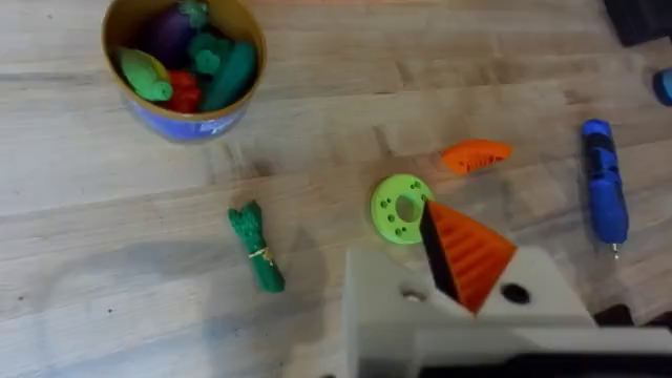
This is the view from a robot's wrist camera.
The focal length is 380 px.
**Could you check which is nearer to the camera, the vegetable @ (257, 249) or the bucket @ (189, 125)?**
the bucket

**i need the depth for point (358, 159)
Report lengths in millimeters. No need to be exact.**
491 millimetres

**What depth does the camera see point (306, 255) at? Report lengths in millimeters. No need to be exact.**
443 millimetres

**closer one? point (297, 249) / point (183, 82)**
point (183, 82)

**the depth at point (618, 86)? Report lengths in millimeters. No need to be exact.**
719 millimetres

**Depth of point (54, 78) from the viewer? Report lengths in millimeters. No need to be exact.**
384 millimetres

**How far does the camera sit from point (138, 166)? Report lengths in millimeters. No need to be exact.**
397 millimetres

